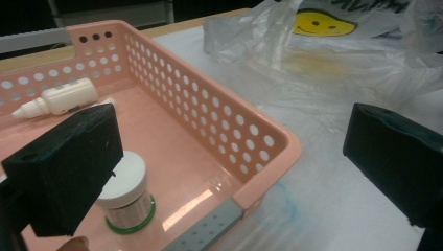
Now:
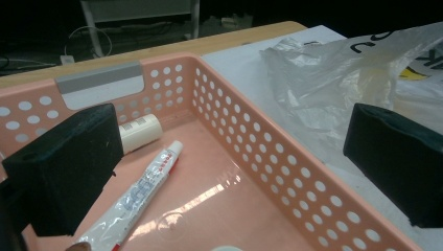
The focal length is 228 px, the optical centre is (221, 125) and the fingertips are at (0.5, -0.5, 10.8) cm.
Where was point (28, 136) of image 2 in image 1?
out of view
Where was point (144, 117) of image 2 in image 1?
[78, 80]
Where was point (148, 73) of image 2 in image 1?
[77, 39]
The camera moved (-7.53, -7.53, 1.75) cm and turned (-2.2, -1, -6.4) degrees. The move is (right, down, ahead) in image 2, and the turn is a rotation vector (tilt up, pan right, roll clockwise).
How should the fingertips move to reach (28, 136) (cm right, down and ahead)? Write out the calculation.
Match in image 1: out of view, so can't triangulate
Estimated depth ≈ 21.0 cm
Right of the camera ≈ -18.0 cm
Down from the camera ≈ 1.0 cm
From the fingertips = (right, down, depth) - fingertips = (-18.0, 1.0, 21.0) - (0.5, -0.5, 10.8) = (-18.5, 1.5, 10.2) cm
Between the fingers? no
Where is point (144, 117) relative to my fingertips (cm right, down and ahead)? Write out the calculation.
Match in image 1: (78, 80)
Lens distortion: small
With the camera's turn undone = (78, 80) rotated by (2.2, 1, 6.4) degrees = (88, 56)
Parallax in y = 56 - 117 = -61 px
Pixels from centre = 56 - 125 = -69 px
Depth = (focal length · move down - pixels from centre · move ahead) / parallax = (228 · (-7.53) - (-69) · 1.75) / (-61) = (-1716.84 - (-120.75)) / (-61) = -1596.09 / (-61) = 26.2 cm
Right of the camera = (x - centre x) · depth / focal length = (144 - 221) · 26.2 / 228 = -8.8 cm
Down from the camera = (y - centre y) · depth / focal length = (117 - 125) · 26.2 / 228 = -0.9 cm
From the fingertips = (right, down, depth) - fingertips = (-8.8, -0.9, 26.2) - (0.5, -0.5, 10.8) = (-9.3, -0.4, 15.4) cm
Between the fingers? no
